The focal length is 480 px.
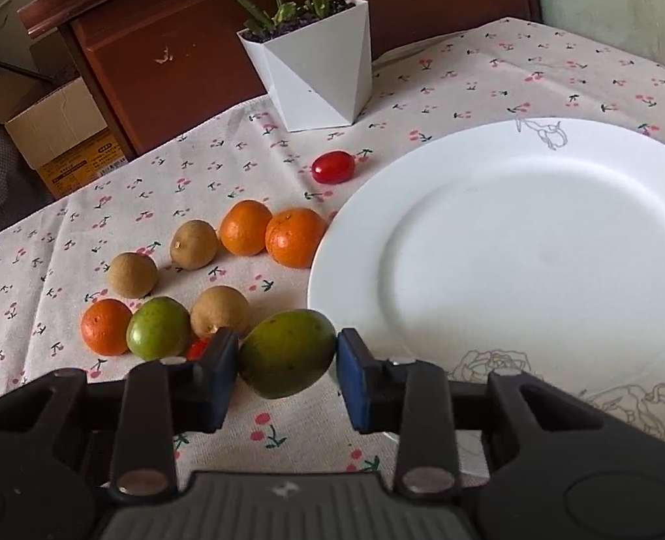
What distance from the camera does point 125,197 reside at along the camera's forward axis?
0.37 meters

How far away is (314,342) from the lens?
0.13 m

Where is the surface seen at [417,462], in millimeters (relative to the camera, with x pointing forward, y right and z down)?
(65, 13, 28)

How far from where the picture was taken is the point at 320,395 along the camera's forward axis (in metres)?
0.19

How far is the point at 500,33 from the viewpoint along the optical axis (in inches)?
15.92

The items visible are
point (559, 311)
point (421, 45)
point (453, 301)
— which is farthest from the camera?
point (421, 45)

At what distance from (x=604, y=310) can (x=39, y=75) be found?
83.9cm

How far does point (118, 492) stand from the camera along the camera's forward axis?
0.179 feet

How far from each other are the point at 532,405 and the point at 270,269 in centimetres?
19.0

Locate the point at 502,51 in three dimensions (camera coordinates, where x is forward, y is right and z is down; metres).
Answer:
(0.378, 0.154, -0.187)

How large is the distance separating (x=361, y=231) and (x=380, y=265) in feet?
0.07

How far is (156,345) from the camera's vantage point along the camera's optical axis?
20.9 cm

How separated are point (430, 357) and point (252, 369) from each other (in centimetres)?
8.1

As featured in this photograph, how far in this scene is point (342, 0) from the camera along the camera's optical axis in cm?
34.2

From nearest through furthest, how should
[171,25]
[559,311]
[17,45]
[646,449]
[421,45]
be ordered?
[646,449], [559,311], [171,25], [421,45], [17,45]

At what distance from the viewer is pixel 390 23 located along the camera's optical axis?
40.8 cm

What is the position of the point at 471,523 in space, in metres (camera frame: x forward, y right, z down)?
(0.053, 0.018, 0.032)

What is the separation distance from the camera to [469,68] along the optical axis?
371 mm

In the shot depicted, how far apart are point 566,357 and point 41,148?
1.832 feet

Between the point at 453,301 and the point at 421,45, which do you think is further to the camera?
the point at 421,45

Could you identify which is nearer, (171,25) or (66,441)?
(66,441)

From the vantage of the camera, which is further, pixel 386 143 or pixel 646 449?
pixel 386 143

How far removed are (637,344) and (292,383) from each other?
5.11 inches
